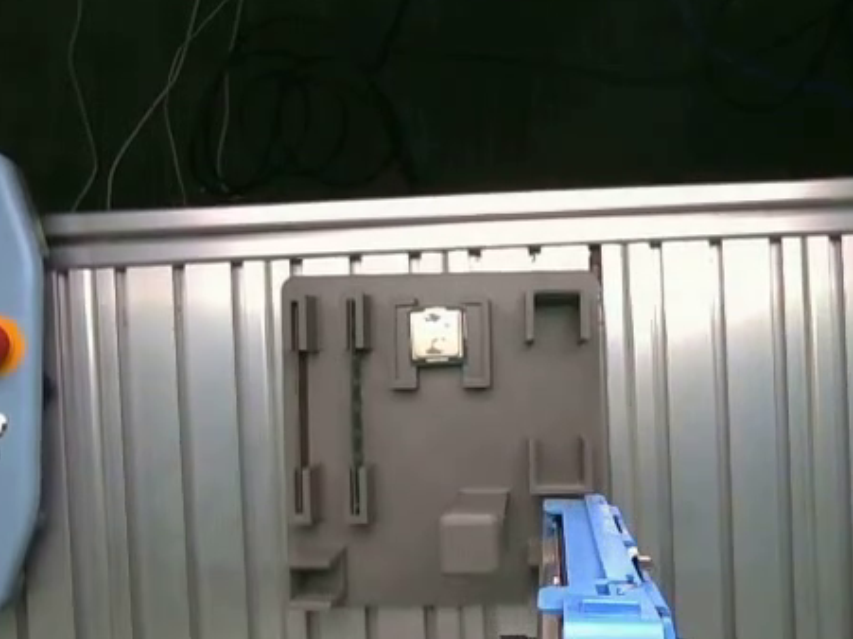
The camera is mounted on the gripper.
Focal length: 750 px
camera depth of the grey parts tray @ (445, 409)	49.0 cm
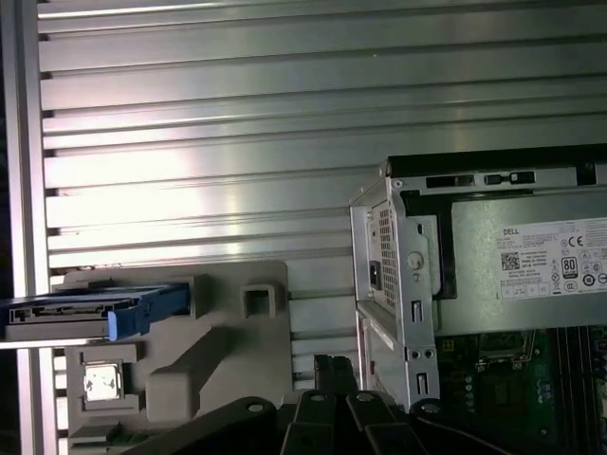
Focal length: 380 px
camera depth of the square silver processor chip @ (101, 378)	34.6 cm
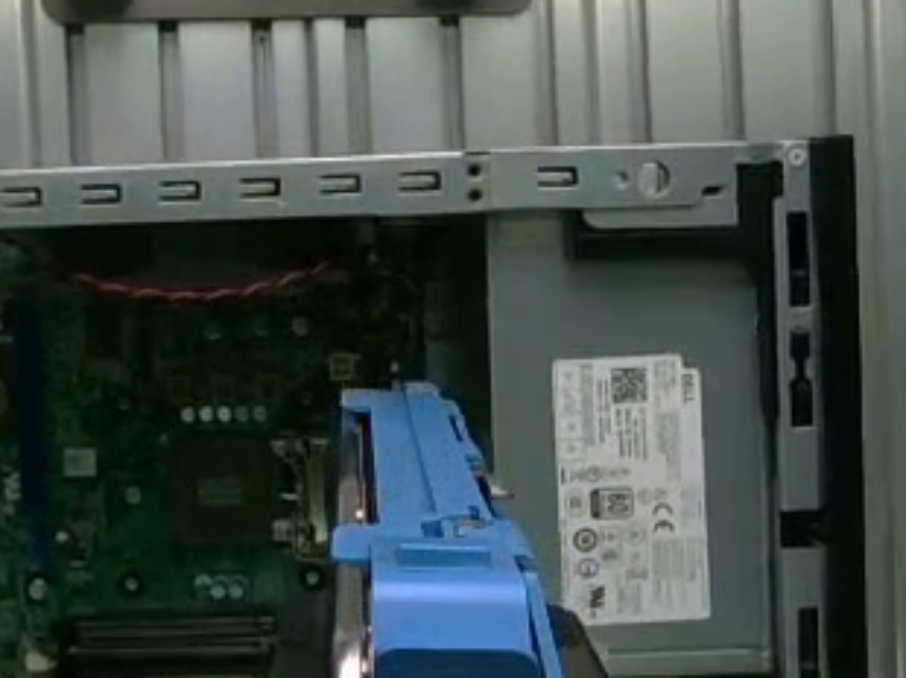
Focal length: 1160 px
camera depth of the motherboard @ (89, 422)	47.6 cm
